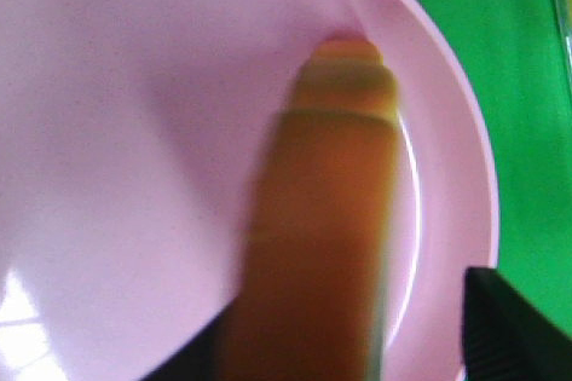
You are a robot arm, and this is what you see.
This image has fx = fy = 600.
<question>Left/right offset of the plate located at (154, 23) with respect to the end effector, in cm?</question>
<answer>5.8 cm left</answer>
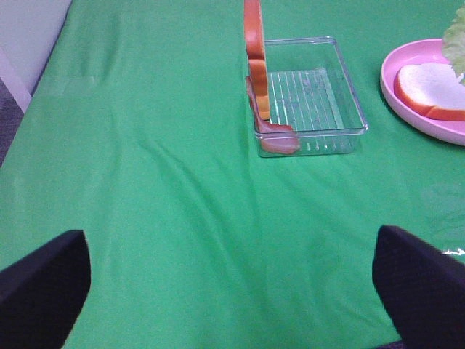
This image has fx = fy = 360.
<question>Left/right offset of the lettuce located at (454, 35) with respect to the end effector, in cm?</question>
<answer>25.4 cm right</answer>
